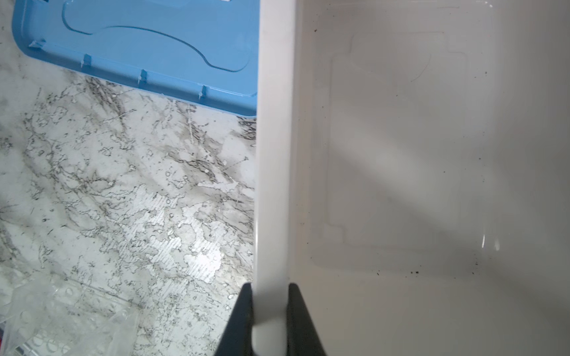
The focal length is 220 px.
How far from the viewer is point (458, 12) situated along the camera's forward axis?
212 millimetres

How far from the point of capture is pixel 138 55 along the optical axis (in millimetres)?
246

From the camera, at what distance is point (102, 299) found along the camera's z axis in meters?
0.267

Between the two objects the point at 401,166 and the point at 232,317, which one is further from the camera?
the point at 401,166

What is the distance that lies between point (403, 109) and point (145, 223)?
311mm

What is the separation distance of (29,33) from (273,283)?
0.415 metres

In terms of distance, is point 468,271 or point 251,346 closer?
point 251,346

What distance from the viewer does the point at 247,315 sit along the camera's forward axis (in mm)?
74

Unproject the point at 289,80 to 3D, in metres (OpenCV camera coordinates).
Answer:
(0.001, -0.028, 0.068)

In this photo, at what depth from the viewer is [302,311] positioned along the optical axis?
77mm

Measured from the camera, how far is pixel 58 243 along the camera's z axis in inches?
10.46

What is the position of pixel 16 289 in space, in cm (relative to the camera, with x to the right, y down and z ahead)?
(-34.8, 13.5, 27.0)

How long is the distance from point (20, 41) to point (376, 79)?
1.392 feet

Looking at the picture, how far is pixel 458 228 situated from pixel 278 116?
0.850 feet

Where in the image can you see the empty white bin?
(275, 151)

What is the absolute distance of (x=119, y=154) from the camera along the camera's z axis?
0.257m

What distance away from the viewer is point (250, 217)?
25.5 cm

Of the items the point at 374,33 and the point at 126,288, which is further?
the point at 126,288
